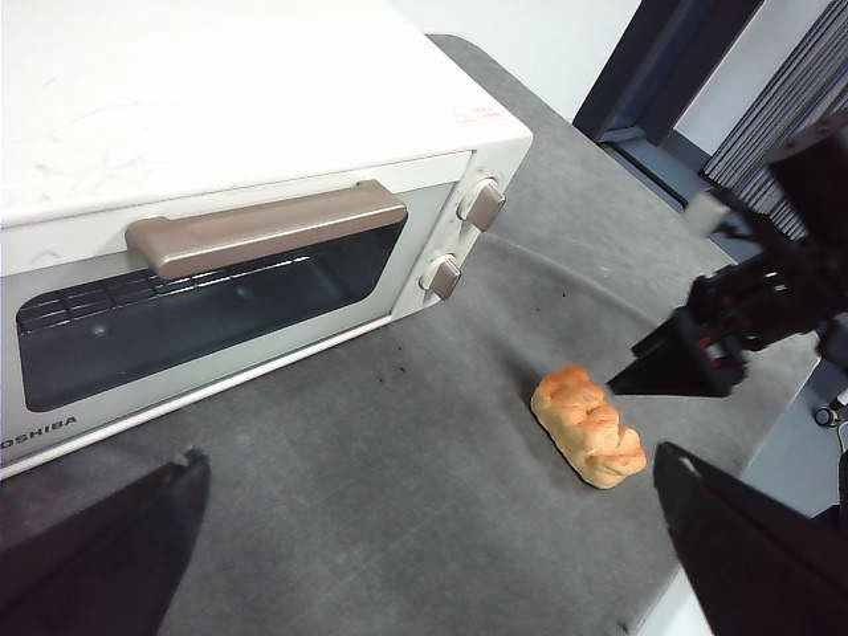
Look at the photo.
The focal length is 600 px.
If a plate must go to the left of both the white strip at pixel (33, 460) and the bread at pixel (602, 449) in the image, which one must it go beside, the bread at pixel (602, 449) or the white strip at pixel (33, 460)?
the white strip
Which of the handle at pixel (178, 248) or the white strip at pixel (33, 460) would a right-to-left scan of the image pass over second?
the white strip
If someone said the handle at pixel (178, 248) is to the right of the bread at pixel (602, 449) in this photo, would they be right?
no
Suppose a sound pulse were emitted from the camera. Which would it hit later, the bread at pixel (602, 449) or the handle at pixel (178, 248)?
the bread
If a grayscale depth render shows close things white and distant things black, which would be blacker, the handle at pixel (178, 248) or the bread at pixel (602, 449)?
the bread
